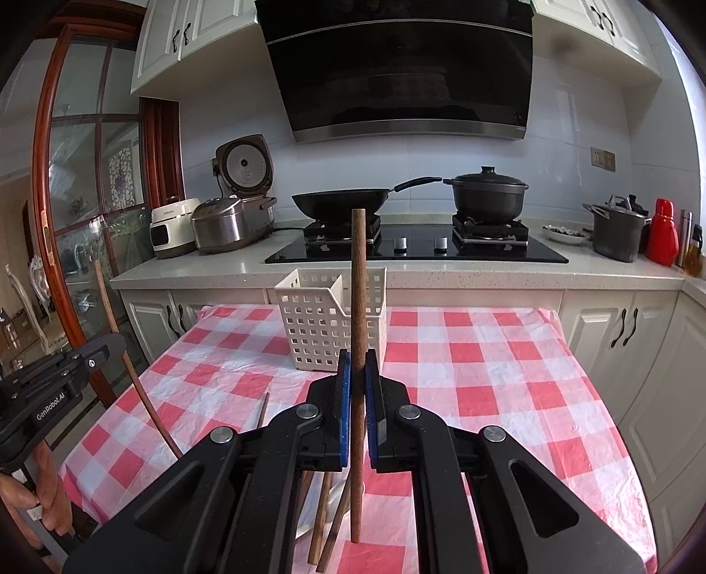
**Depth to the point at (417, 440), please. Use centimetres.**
6.9

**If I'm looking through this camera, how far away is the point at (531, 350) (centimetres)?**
40.4

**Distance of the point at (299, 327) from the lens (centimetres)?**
39.2

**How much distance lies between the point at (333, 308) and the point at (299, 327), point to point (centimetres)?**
6.5

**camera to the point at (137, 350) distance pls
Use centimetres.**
108.3

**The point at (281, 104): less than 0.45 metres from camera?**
No

